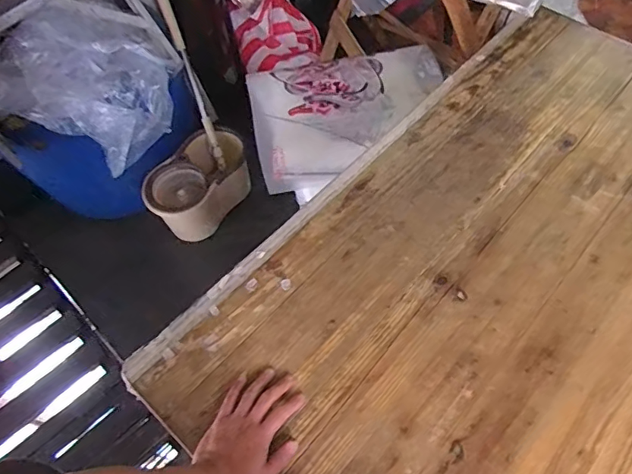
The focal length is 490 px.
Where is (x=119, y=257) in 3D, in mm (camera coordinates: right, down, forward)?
(-687, 75, 1758)

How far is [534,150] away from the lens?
0.886 metres

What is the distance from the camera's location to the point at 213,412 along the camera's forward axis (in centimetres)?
69.1

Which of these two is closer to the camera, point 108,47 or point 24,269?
point 108,47

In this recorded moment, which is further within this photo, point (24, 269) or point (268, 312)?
point (24, 269)

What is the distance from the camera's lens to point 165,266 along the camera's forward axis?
1.750 metres

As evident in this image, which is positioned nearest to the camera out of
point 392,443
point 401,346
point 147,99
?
point 392,443

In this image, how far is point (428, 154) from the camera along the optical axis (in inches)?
35.31

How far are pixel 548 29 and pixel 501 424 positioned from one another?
875 millimetres

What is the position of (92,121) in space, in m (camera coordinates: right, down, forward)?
(-0.604, -0.312, 1.376)

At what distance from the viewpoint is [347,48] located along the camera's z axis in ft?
6.257

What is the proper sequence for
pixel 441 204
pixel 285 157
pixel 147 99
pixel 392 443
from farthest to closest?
pixel 147 99, pixel 285 157, pixel 441 204, pixel 392 443

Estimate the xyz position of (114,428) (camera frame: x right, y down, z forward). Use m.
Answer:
(-0.568, 0.544, 1.402)

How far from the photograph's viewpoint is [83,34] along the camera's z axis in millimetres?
1398

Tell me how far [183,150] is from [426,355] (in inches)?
48.15

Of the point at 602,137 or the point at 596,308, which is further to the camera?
the point at 602,137

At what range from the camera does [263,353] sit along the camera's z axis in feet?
2.377

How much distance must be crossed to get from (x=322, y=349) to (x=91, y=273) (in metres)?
1.280

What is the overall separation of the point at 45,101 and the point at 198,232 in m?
0.571

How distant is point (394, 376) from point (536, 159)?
0.488 metres

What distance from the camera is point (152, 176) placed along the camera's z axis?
1.608 m

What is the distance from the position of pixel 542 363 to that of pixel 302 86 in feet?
3.235

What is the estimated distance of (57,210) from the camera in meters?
1.830
